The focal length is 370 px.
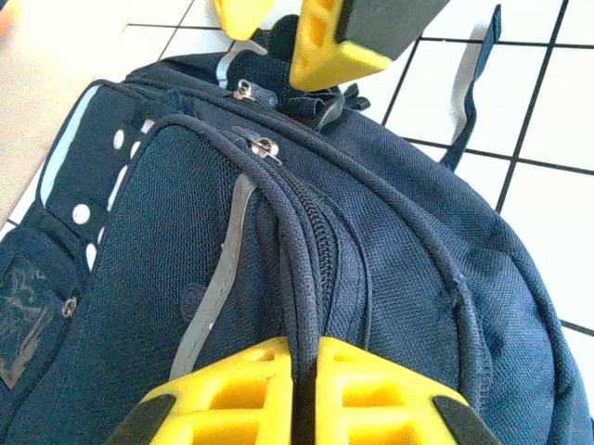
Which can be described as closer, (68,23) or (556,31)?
(556,31)

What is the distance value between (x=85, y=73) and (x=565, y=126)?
0.520 meters

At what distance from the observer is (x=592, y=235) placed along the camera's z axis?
0.223 meters

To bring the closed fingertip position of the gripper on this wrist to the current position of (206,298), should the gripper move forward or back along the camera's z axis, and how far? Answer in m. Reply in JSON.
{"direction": "forward", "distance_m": 0.036}

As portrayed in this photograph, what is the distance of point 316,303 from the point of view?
3.50 inches

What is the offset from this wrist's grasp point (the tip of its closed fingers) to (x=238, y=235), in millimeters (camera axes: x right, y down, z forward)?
(-20, -30, 29)

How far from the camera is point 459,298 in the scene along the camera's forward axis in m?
0.111

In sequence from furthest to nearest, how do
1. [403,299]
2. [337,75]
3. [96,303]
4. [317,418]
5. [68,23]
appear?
[68,23]
[96,303]
[337,75]
[403,299]
[317,418]

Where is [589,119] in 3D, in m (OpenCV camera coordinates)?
(0.200, -0.072, 0.247)

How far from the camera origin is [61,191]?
30.3cm

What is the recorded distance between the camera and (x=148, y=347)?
152 millimetres

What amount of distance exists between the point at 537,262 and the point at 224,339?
208 mm

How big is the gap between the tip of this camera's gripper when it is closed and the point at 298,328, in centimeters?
1.4

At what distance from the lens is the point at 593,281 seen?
21.5 cm

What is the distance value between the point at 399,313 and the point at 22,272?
1.068 feet

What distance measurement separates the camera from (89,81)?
473 mm

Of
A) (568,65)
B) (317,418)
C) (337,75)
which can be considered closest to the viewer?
(317,418)

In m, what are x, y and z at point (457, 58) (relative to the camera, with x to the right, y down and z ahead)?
(0.133, -0.136, 0.299)

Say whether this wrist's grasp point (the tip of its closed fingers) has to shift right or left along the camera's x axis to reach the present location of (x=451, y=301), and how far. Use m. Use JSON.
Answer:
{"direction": "right", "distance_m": 0.047}

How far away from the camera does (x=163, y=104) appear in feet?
0.792

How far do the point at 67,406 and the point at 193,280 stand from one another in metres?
0.117

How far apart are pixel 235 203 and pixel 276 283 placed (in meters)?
0.035

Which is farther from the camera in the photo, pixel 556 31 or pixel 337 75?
pixel 556 31

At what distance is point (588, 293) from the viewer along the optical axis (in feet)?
0.701

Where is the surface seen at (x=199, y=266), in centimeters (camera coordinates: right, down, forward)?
(-3.7, 1.6, 14.0)

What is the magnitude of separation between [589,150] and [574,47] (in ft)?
0.283

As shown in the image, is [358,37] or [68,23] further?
[68,23]
